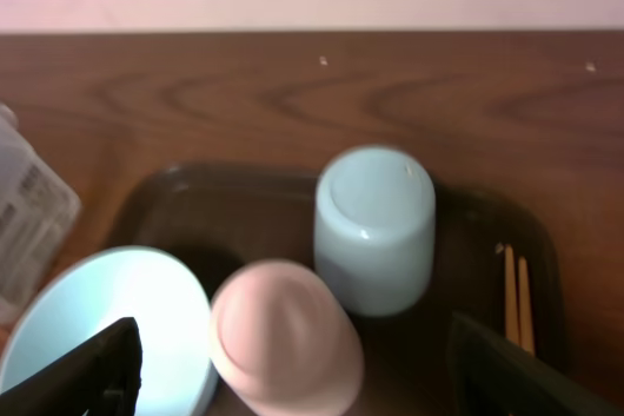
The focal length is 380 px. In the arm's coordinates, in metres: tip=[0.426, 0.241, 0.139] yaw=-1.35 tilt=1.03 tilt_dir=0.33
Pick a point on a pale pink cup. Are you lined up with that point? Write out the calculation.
Pale pink cup: pixel (284, 339)
Spot straight below the gripper: (325, 389)
Error right in the picture ≈ -0.015 m
Error up in the picture ≈ 0.019 m
Picture right, in the arm's axes = (cos(yaw), sin(yaw)) = (cos(-1.35), sin(-1.35)) = (0.219, -0.976)
Picture up, in the arm's axes = (-sin(yaw), cos(yaw)) = (0.976, 0.219)
Move = error right * picture right + error up * picture up = -0.015 * (0.219, -0.976) + 0.019 * (0.976, 0.219) = (0.015, 0.019) m
Target = tip + move = (0.426, 0.241) + (0.015, 0.019) = (0.441, 0.260) m
Distance to move = sqrt(0.015^2 + 0.019^2) = 0.024 m
Lined up (within 0.02 m)? 0.024 >= 0.02, so no
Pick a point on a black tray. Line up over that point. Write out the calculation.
Black tray: pixel (224, 215)
Spot straight below the gripper: (325, 389)
Error right in the picture ≈ -0.081 m
Error up in the picture ≈ 0.135 m
Picture right, in the arm's axes = (cos(yaw), sin(yaw)) = (cos(-1.35), sin(-1.35)) = (0.219, -0.976)
Picture up, in the arm's axes = (-sin(yaw), cos(yaw)) = (0.976, 0.219)
Move = error right * picture right + error up * picture up = -0.081 * (0.219, -0.976) + 0.135 * (0.976, 0.219) = (0.114, 0.109) m
Target = tip + move = (0.426, 0.241) + (0.114, 0.109) = (0.540, 0.350) m
Distance to move = sqrt(0.114^2 + 0.109^2) = 0.158 m
Lined up to begin with (within 0.02 m)? 0.158 >= 0.02, so no
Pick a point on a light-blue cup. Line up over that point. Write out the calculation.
Light-blue cup: pixel (376, 189)
Spot straight below the gripper: (325, 389)
Error right in the picture ≈ 0.028 m
Error up in the picture ≈ 0.088 m
Picture right, in the arm's axes = (cos(yaw), sin(yaw)) = (cos(-1.35), sin(-1.35)) = (0.219, -0.976)
Picture up, in the arm's axes = (-sin(yaw), cos(yaw)) = (0.976, 0.219)
Move = error right * picture right + error up * picture up = 0.028 * (0.219, -0.976) + 0.088 * (0.976, 0.219) = (0.092, -0.008) m
Target = tip + move = (0.426, 0.241) + (0.092, -0.008) = (0.518, 0.233) m
Distance to move = sqrt(0.092^2 + (-0.008)^2) = 0.092 m
Lined up to begin with (within 0.02 m)? 0.092 >= 0.02, so no
